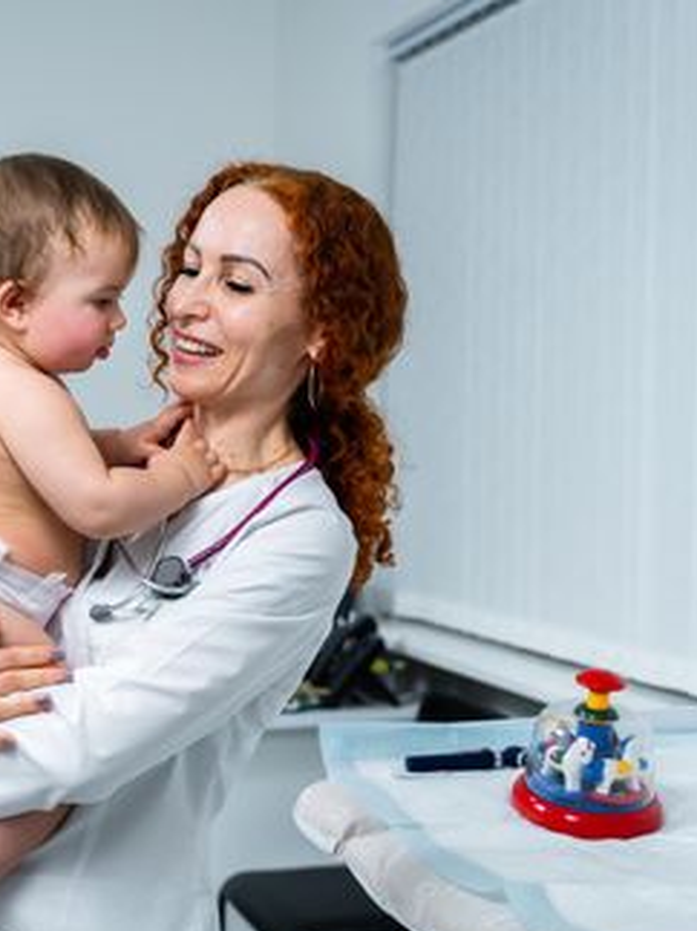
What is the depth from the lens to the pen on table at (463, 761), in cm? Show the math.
Edges: (403, 765), (523, 756)
Physical span parallel to the image plane ≈ 13.7 cm
Apparent span = √((523 − 403)² + (765 − 756)²) = 120 px
Focal length ≈ 1400 px
Distance = focal length × physical span / apparent span = 1400 × 13.7 / 120 = 159.8 cm
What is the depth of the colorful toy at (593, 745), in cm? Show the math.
Edges: (590, 667), (590, 839)
Physical span parallel to the image plane ≈ 17.8 cm
Apparent span = 839 − 667 = 172 px
Distance = focal length × physical span / apparent span = 1400 × 17.8 / 172 = 144.9 cm
